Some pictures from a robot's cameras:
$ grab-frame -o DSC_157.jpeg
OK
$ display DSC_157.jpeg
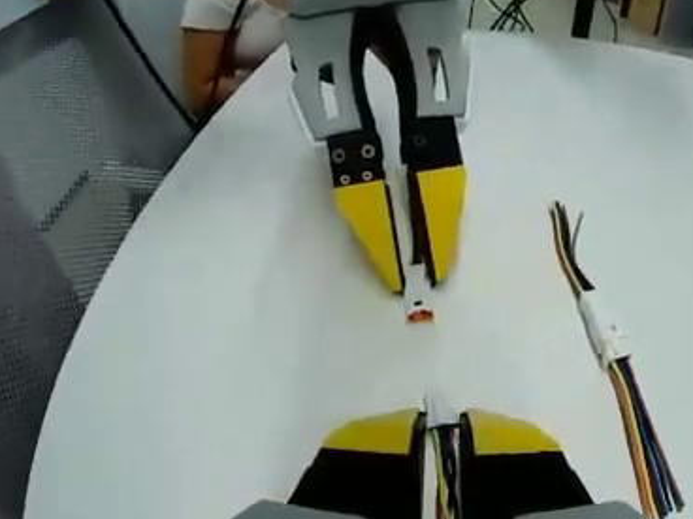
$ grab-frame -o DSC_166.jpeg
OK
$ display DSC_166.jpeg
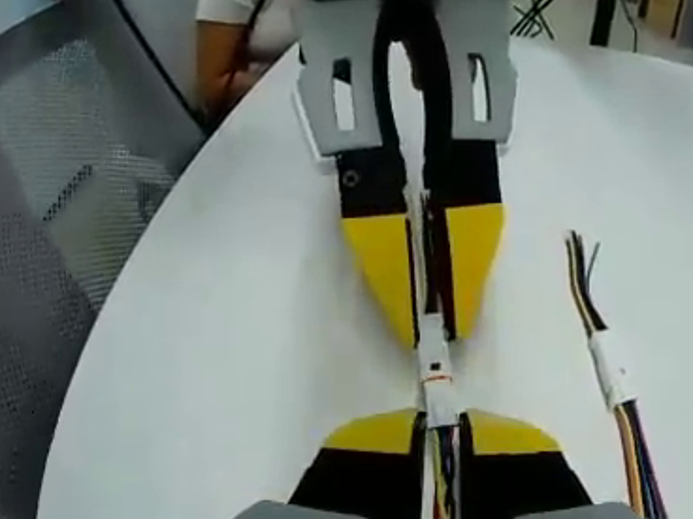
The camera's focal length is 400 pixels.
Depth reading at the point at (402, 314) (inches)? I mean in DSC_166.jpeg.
Approximately 5.2 in
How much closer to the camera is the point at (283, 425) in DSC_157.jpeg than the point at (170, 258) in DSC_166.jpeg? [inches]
3.3 in
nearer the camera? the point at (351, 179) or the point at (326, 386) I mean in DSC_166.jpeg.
The point at (351, 179)
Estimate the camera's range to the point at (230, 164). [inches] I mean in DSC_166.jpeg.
Approximately 10.9 in
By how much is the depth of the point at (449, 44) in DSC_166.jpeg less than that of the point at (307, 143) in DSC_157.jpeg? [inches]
5.9 in
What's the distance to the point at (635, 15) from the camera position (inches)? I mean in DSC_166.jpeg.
Approximately 121.5 in
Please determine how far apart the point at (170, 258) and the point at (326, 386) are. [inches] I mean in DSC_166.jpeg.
Approximately 4.9 in
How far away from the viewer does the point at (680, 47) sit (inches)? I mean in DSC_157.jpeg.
Approximately 104.9 in
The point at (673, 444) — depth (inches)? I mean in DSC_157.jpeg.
Approximately 3.8 in
